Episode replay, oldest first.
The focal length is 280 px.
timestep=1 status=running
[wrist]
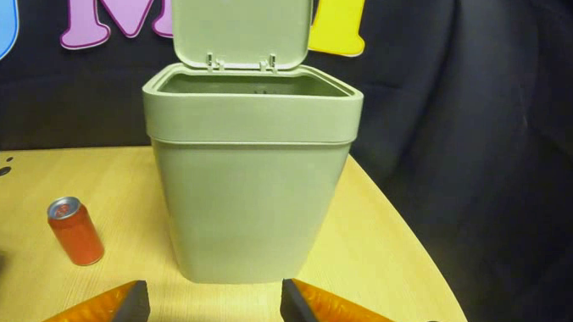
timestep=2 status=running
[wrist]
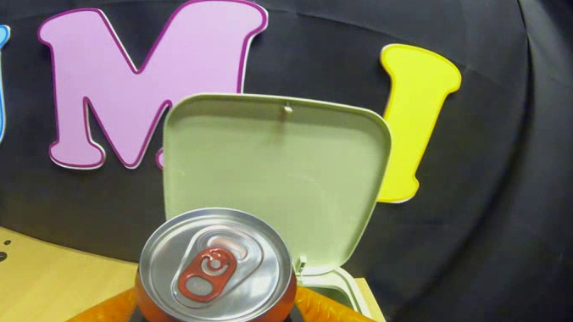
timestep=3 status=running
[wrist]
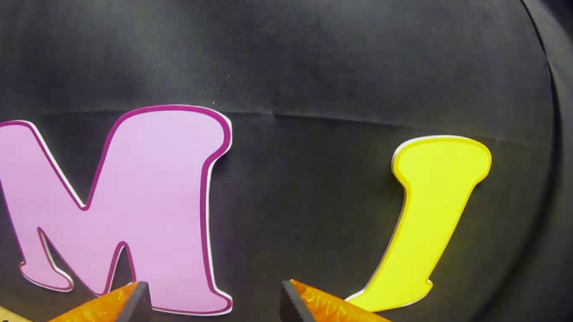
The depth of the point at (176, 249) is 27 centimeters.
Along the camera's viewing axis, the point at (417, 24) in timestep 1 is 54 centimeters out.
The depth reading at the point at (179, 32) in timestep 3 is 22 centimeters.
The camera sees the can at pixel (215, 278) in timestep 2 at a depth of 8 centimeters.
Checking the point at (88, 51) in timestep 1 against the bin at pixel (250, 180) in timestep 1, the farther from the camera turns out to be the point at (88, 51) in timestep 1.
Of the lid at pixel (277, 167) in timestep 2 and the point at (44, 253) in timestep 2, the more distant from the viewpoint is the point at (44, 253) in timestep 2.
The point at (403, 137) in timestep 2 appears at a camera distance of 41 centimeters.
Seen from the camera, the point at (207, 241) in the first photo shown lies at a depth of 28 centimeters.
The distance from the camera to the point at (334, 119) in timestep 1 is 23 centimeters.
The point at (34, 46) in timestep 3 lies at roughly 19 centimeters from the camera.
